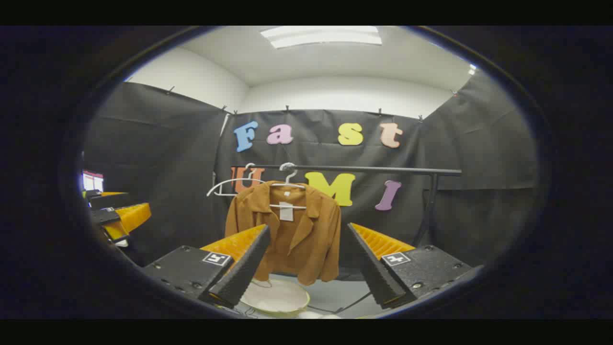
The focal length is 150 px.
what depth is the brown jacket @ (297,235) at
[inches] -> The depth is 20 in.
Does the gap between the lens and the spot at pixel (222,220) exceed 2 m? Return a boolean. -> false
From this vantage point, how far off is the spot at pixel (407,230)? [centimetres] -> The spot at pixel (407,230) sits about 89 cm away.
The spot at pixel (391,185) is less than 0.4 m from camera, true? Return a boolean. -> false
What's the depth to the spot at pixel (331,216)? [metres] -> It's about 0.50 m away.
